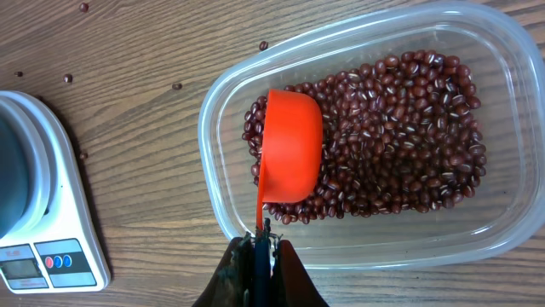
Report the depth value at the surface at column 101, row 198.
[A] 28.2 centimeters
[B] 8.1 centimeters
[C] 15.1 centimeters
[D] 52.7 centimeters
A
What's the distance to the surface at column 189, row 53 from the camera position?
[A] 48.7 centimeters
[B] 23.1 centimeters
B
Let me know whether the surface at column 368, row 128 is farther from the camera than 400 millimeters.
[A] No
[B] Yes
A
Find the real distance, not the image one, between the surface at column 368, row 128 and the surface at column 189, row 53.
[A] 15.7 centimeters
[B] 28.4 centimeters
A
